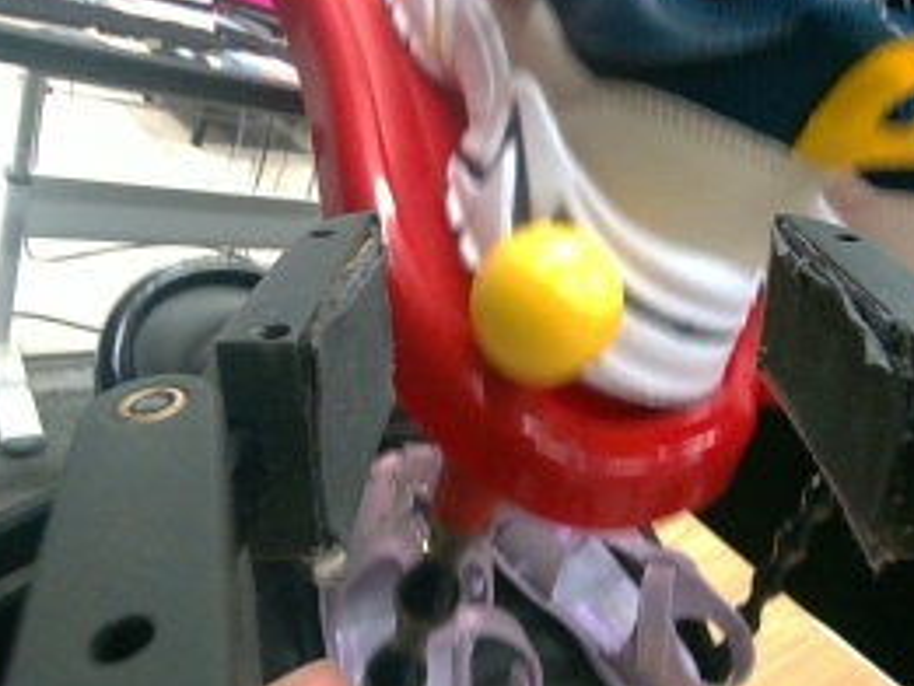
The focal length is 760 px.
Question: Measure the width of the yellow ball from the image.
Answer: 0.033 m

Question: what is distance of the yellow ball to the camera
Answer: 0.148 m

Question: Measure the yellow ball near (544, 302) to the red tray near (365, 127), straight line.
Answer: 0.077 m

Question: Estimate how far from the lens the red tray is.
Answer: 0.193 m

